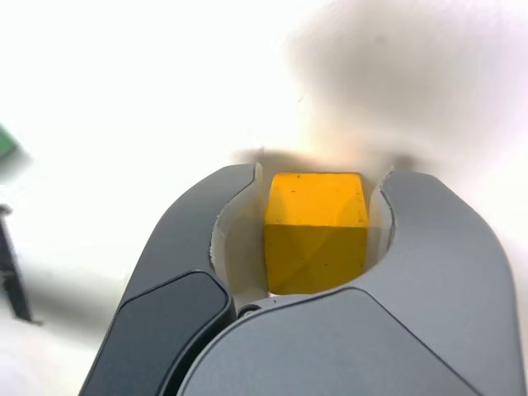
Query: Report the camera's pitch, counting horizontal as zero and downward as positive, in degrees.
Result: 56 deg
